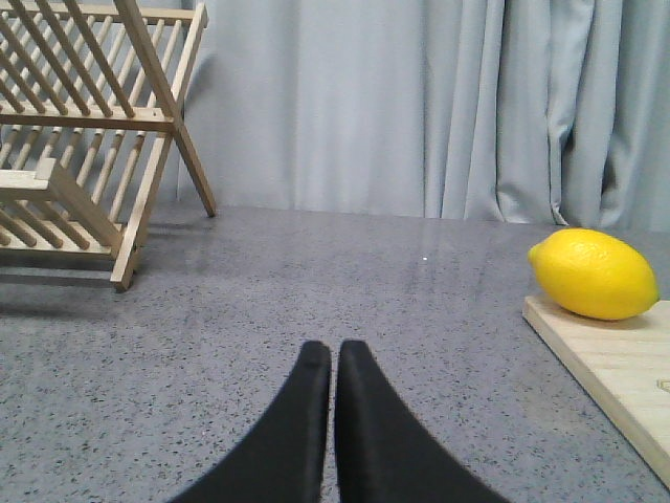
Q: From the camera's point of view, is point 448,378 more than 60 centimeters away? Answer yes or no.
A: no
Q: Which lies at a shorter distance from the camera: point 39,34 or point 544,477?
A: point 544,477
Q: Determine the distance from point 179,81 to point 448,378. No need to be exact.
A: roughly 44 centimeters
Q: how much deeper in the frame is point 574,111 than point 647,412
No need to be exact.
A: roughly 42 centimeters
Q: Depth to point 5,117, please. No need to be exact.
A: roughly 51 centimeters
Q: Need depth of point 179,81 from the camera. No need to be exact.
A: roughly 58 centimeters
